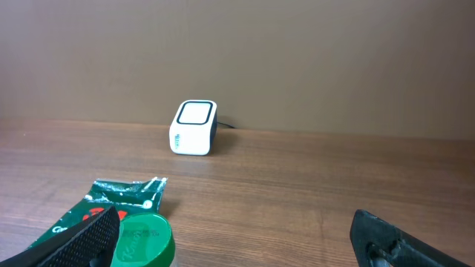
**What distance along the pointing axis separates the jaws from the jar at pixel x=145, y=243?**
4.4cm along the approach axis.

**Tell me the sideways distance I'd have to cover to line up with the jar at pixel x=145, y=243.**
About 6.1cm left.

